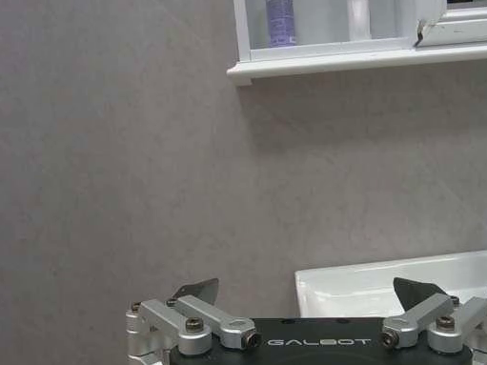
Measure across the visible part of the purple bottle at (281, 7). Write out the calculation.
True size ≈ 4.1 cm
Opposite edges: (267, 9), (293, 7)
Size in the image = sqrt((293 - 267)^2 + (9 - 7)^2) = 26 px
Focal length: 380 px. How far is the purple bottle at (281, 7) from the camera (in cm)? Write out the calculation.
Distance = focal length * true size / size in the image = 380 * 4.1 / 26 = 59.9 cm
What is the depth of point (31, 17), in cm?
65.0
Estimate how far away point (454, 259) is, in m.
0.746
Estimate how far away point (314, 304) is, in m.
0.693
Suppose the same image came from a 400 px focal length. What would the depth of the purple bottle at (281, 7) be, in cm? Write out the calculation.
Distance = focal length * true size / size in the image = 400 * 4.1 / 26 = 63.1 cm
